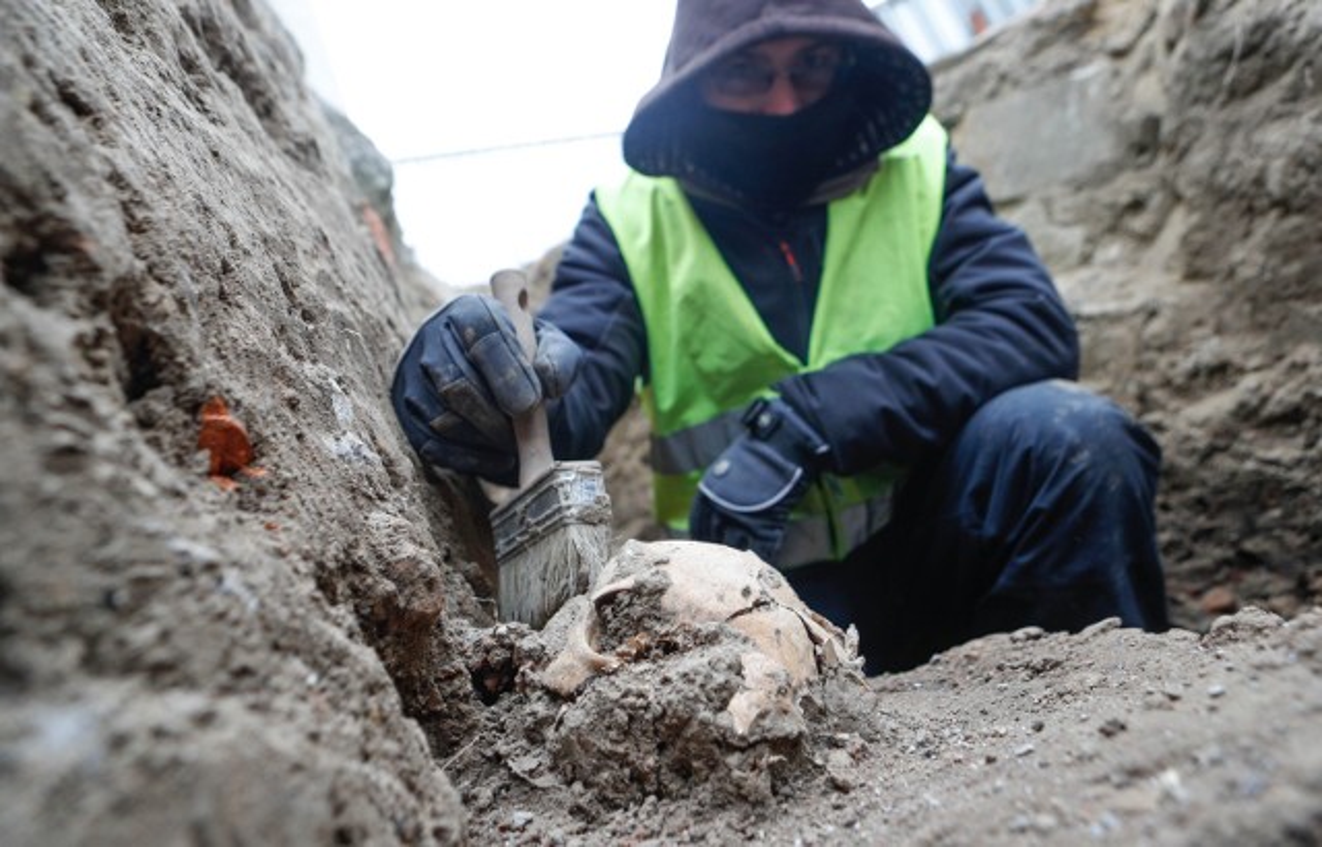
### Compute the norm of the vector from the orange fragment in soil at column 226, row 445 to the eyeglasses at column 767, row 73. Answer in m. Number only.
0.741

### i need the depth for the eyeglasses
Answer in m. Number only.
1.185

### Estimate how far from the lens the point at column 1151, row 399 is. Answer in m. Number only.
1.289

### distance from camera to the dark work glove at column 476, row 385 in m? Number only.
0.859

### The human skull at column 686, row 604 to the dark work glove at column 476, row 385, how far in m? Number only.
0.245

